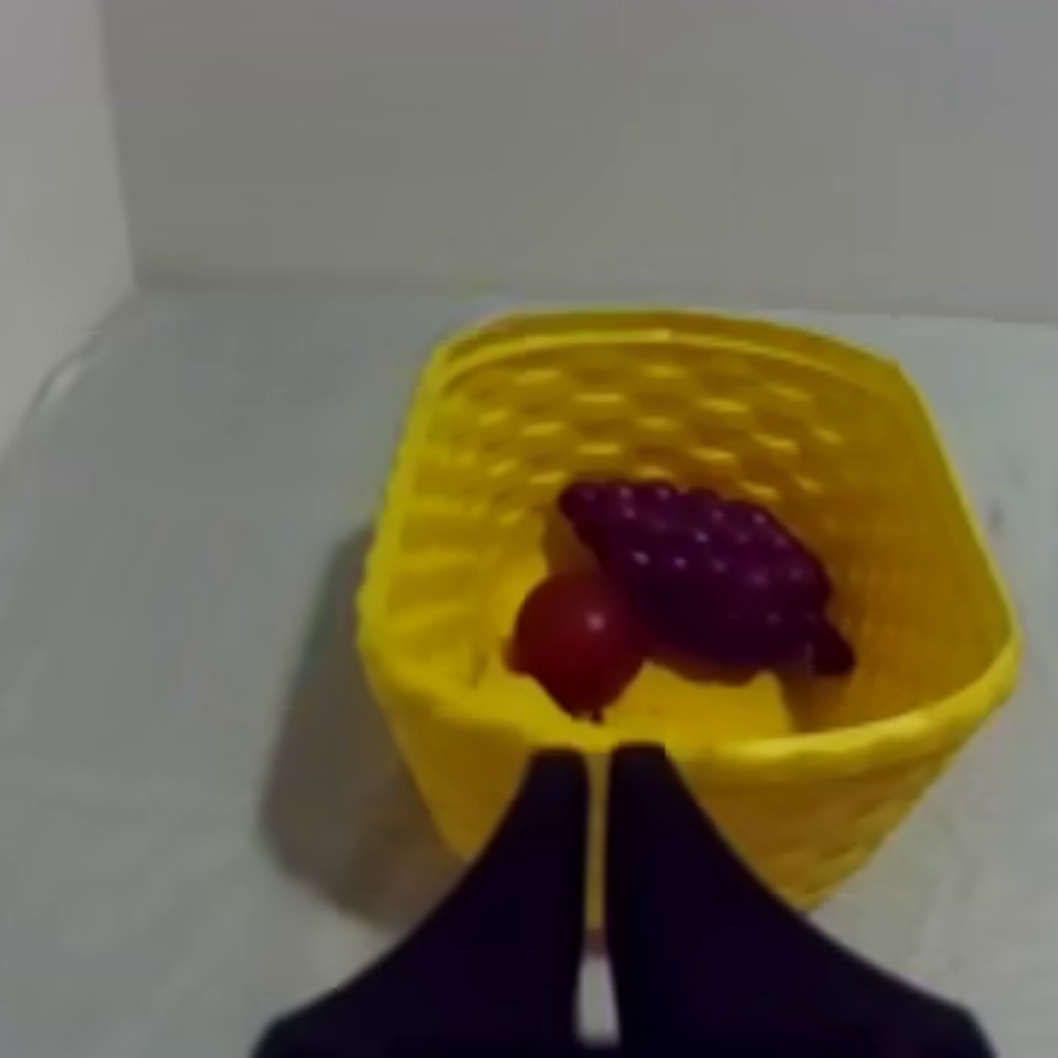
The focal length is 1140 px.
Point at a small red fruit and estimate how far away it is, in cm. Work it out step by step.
Pixel: (581, 646)
Edges: (529, 597), (629, 684)
Span in the image = √((629 - 529)² + (684 - 597)²) = 133 px
Actual span ≈ 4.9 cm
Depth = focal length × actual span / span in the image = 1140 × 4.9 / 133 = 42.0 cm
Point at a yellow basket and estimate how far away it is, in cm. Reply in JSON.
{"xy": [731, 405], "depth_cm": 46.4}
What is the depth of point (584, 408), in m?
0.466
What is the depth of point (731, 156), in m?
0.658
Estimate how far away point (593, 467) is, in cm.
47.8
